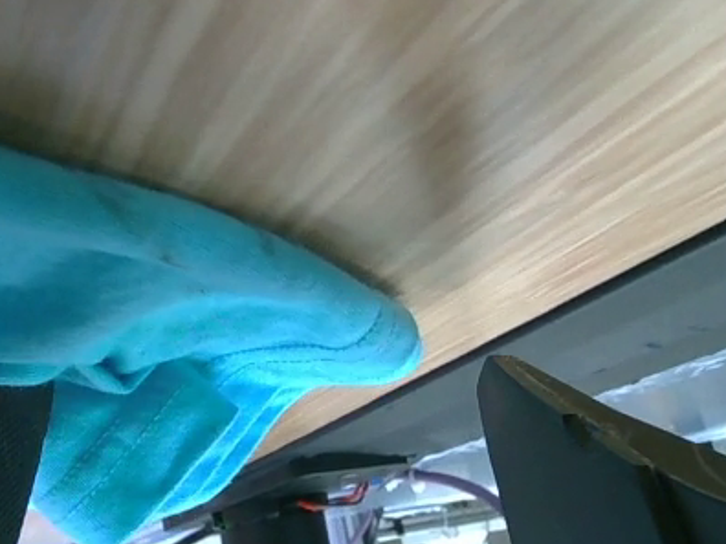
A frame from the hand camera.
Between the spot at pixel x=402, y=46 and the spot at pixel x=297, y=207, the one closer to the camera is the spot at pixel x=402, y=46.
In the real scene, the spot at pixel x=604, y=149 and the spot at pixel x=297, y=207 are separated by 47 millimeters, point to point.
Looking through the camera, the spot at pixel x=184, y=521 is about 453 millimeters away.
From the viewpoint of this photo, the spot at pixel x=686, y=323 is 229 millimeters away.
